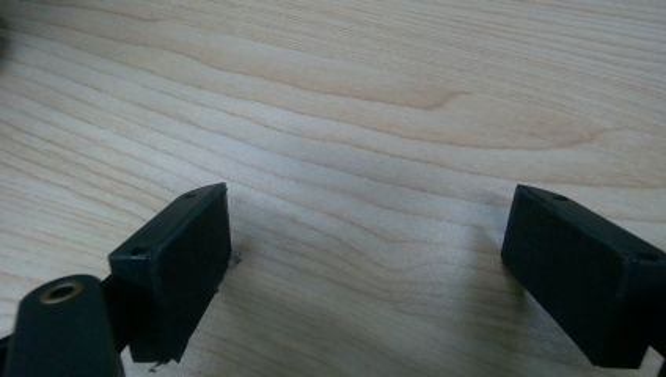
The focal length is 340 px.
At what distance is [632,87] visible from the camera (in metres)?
0.129

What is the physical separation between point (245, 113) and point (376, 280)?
0.075 meters

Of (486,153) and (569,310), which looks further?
(486,153)

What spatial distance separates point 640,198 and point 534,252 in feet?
0.197

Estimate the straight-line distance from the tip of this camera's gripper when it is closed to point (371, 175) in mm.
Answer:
12

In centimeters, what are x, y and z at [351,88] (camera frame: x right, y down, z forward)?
(0.7, -3.8, 13.0)

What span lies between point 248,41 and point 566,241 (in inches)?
5.23

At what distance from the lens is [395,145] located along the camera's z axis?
0.387ft

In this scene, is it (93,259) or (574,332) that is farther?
(93,259)

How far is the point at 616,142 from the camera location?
118 millimetres

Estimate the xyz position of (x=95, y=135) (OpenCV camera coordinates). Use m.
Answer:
(-0.085, -0.019, 0.121)

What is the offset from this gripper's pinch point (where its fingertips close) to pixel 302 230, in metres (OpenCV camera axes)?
(-0.018, 0.006, -0.008)

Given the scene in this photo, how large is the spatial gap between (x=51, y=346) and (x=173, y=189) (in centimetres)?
7.4

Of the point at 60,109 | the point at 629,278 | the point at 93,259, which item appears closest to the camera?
the point at 629,278

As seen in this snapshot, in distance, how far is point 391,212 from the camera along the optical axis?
10.6cm

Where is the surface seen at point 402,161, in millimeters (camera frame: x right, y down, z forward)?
(24, -9, 115)

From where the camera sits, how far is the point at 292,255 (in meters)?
0.100

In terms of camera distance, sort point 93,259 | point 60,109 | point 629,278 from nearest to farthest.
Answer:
point 629,278 → point 93,259 → point 60,109

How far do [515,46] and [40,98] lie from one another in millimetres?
190

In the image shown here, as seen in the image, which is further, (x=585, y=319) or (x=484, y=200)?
(x=484, y=200)

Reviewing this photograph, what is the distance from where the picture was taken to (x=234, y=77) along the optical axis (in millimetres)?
134

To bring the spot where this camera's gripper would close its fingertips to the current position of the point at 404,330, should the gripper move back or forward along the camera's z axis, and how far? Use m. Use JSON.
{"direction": "back", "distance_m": 0.022}

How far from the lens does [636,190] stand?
109 millimetres

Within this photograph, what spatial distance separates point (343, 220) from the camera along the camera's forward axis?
0.105 m

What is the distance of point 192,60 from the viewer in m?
0.139

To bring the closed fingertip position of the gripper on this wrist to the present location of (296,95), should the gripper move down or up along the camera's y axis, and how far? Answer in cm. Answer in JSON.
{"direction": "up", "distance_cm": 4.2}

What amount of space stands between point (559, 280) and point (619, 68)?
0.113 metres
